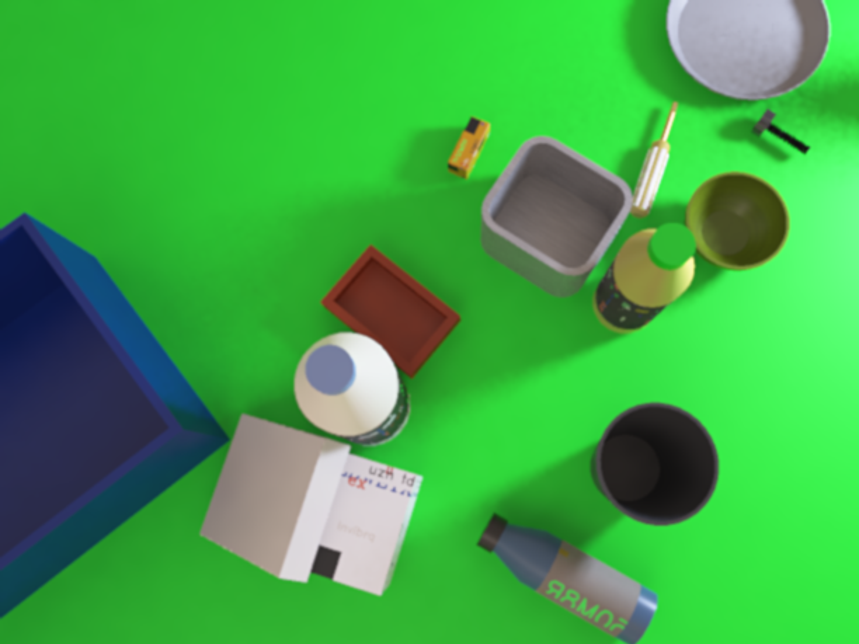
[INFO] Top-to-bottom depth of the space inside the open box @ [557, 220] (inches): 3
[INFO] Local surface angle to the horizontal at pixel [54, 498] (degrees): 0
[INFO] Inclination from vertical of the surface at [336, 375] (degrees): 90
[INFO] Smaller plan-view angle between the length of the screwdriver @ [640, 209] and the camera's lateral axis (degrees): 70
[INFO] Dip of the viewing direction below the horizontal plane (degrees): 78
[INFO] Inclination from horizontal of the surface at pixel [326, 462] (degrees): 47
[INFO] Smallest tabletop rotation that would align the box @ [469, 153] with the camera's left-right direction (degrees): 65
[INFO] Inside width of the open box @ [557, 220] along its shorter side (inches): 3
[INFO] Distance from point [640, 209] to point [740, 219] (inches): 4
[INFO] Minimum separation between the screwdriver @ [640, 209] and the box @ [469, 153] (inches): 6
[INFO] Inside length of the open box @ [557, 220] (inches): 4
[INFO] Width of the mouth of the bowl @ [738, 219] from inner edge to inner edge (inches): 3
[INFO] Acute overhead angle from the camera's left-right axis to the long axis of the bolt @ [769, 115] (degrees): 37
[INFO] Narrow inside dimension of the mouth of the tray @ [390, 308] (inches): 2
